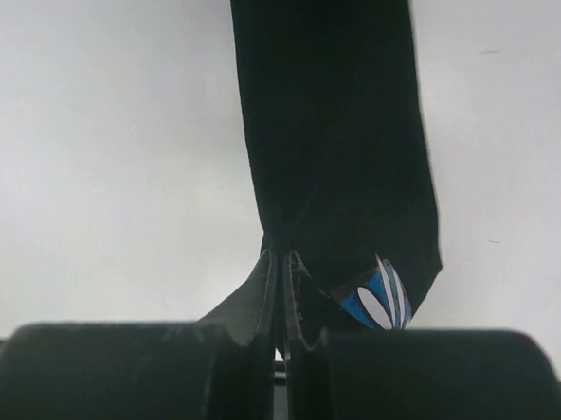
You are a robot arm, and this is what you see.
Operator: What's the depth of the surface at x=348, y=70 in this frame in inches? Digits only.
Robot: 11
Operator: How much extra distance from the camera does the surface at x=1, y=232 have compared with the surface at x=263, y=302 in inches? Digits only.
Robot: 10
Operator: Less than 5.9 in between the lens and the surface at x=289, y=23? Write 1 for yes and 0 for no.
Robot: 0
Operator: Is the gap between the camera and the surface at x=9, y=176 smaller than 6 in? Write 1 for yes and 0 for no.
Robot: 0
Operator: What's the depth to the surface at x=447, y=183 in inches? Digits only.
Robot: 13
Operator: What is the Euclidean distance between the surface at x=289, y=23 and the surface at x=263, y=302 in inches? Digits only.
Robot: 9
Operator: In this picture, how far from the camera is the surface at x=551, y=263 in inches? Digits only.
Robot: 14
